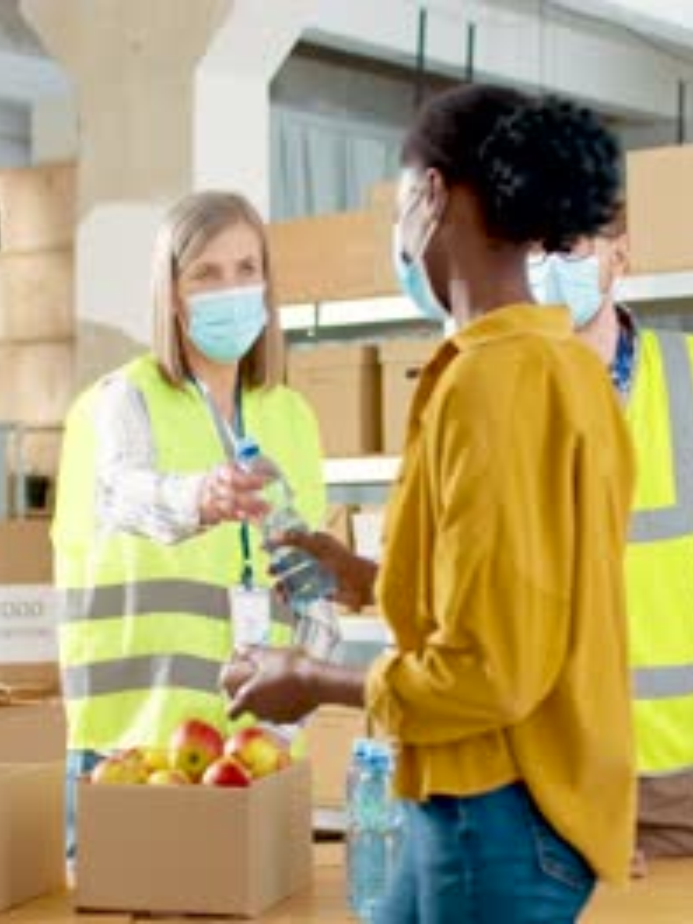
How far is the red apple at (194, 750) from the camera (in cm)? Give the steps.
Opposite edges: (214, 726), (176, 769)
True size ≈ 5.8 cm
Size in the image = √((214 − 176)² + (769 − 726)²) = 57 px
Focal length ≈ 2230 px
Distance = focal length × true size / size in the image = 2230 × 5.8 / 57 = 226.9 cm
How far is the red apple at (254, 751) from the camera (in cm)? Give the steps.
Opposite edges: (225, 752), (290, 752)
True size ≈ 6.6 cm
Size in the image = 290 − 225 = 65 px
Distance = focal length × true size / size in the image = 2230 × 6.6 / 65 = 226.4 cm
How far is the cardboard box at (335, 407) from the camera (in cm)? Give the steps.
Opposite edges: (333, 343), (333, 457)
True size ≈ 28.0 cm
Size in the image = 457 − 343 = 114 px
Distance = focal length × true size / size in the image = 2230 × 28.0 / 114 = 547.7 cm
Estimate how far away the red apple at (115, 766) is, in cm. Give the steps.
Opposite edges: (90, 773), (148, 773)
True size ≈ 5.8 cm
Size in the image = 148 − 90 = 58 px
Distance = focal length × true size / size in the image = 2230 × 5.8 / 58 = 223.0 cm
